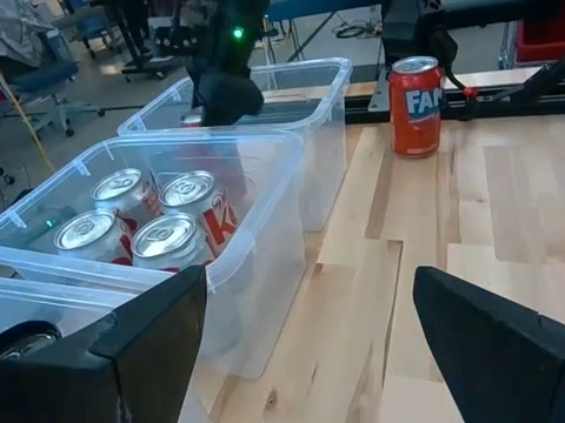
Looking at this photo, what's the depth of the point at (113, 112)? A rough figure will do. Answer: From where the picture was taken, the point at (113, 112) is about 3777 mm away.
Is the camera closer to the point at (72, 163) than to the point at (514, 370)? True or false? Answer: False.
What is the distance between the point at (24, 62) and the point at (514, 370), measured point to point? A rough figure will do. Answer: The straight-line distance between the point at (24, 62) and the point at (514, 370) is 4418 mm.
